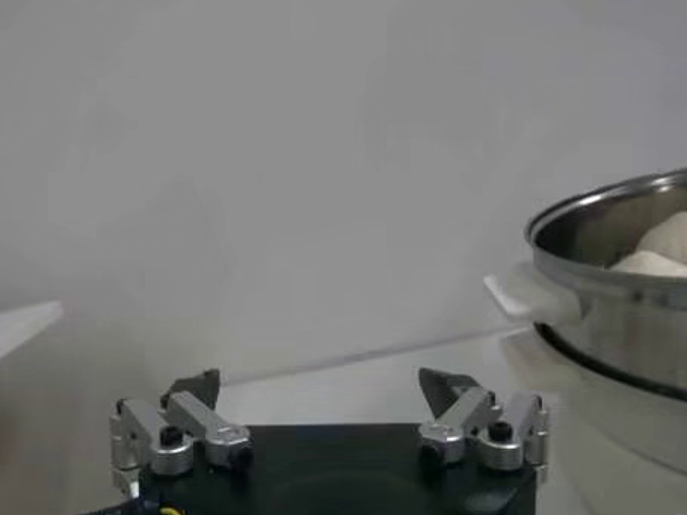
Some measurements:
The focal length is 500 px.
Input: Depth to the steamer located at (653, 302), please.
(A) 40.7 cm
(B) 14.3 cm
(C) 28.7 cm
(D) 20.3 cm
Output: (C)
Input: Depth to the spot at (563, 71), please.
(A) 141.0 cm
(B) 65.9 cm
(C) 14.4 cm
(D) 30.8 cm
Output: (B)
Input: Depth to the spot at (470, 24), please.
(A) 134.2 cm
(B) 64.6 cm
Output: (B)
